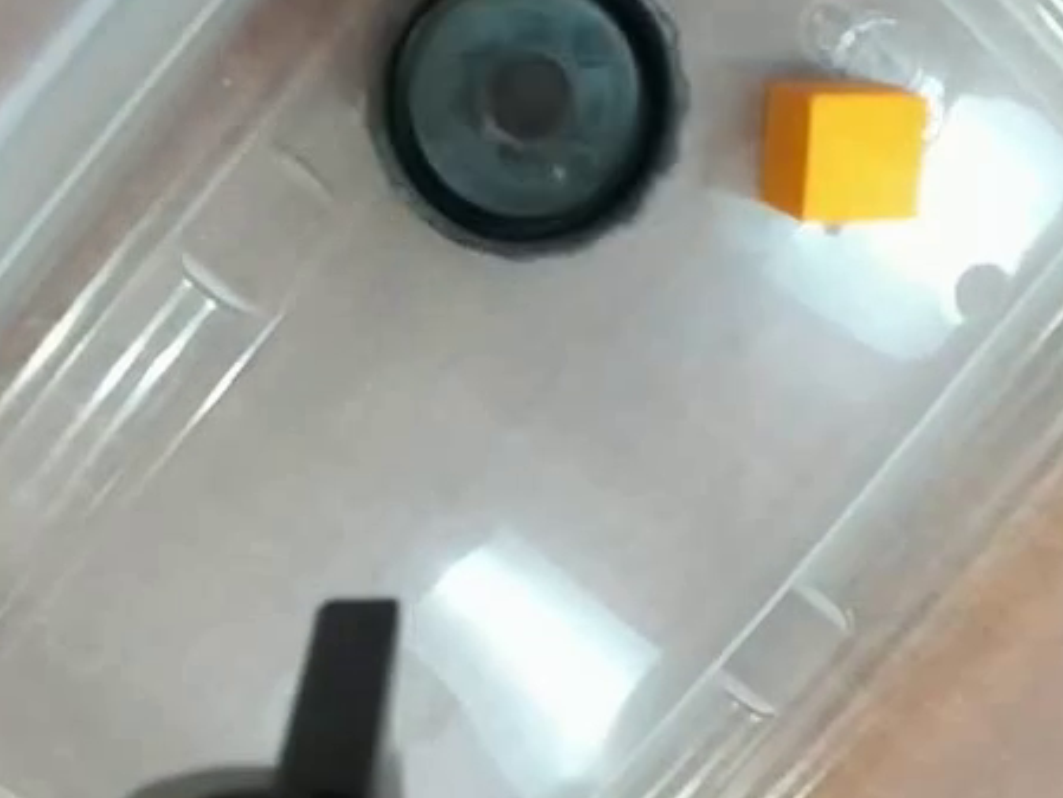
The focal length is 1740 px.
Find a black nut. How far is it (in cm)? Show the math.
Position in the image: (574, 164)
Opposite edges: (409, 192), (644, 4)
Size in pixels = √((644 − 409)² + (192 − 4)²) = 301 px
True size ≈ 5.8 cm
Depth = focal length × true size / size in pixels = 1740 × 5.8 / 301 = 33.5 cm
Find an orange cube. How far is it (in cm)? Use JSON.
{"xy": [846, 157], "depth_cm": 34.1}
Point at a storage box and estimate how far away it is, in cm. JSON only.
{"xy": [372, 474], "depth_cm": 36.8}
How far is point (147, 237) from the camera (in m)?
0.345
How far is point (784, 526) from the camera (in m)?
0.390
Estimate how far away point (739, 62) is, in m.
0.353
